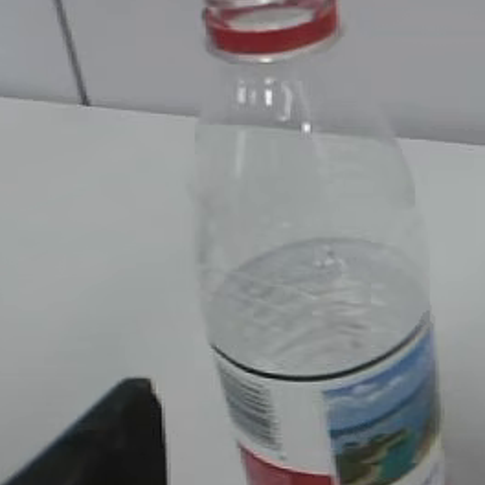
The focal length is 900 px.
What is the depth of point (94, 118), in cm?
68.8
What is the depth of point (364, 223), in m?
0.225
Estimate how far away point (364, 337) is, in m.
0.232
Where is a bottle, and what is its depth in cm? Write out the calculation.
Pixel: (311, 254)
Opposite edges: (204, 309), (425, 287)
Apparent span = √((425 − 204)² + (309 − 287)²) = 222 px
True span ≈ 6.0 cm
Distance = focal length × true span ÷ apparent span = 900 × 6.0 ÷ 222 = 24.3 cm
